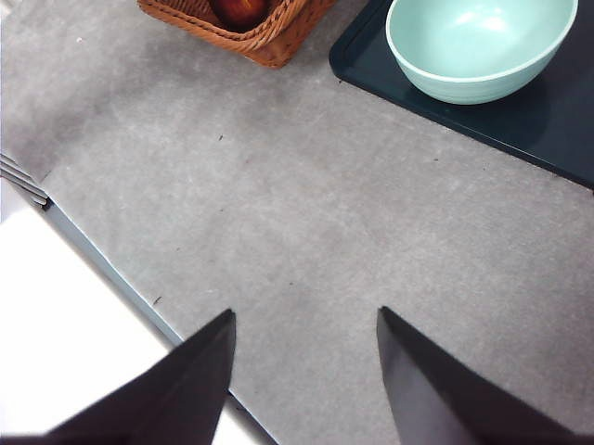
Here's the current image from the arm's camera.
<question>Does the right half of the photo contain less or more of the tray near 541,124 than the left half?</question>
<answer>More</answer>
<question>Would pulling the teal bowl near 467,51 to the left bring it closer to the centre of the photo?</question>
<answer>Yes</answer>
